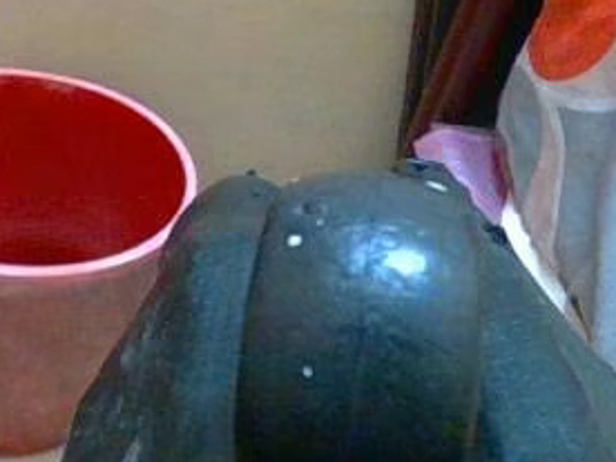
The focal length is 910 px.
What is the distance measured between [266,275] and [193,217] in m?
0.02

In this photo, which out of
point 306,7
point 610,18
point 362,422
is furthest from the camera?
point 306,7

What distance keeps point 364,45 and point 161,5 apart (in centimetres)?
21.3

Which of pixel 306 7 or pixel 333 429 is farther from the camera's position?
pixel 306 7

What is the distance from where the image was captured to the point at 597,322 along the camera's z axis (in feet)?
2.01

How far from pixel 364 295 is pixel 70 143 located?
2.872ft

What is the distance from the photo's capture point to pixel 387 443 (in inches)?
2.33

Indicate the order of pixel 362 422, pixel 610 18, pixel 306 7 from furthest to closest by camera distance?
1. pixel 306 7
2. pixel 610 18
3. pixel 362 422

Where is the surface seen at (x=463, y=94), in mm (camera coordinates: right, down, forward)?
(143, -125, 837)

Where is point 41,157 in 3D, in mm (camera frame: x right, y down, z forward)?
(-268, -74, 912)

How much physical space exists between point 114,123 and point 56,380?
243 millimetres

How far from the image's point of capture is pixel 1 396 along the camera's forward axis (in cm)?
81.3

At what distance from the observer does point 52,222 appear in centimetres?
95.4

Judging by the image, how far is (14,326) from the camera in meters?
0.74

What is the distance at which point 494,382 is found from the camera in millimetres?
64

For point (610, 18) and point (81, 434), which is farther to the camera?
point (610, 18)

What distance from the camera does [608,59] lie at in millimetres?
648

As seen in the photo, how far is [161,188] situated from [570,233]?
37.1 cm

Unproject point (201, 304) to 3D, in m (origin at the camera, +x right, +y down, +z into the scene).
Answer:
(-0.008, 0.005, 0.068)

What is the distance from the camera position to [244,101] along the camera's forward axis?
38.10 inches

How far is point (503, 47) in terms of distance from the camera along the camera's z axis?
2.648ft

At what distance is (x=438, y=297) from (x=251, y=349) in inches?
0.50

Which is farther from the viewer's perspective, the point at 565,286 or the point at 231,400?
the point at 565,286
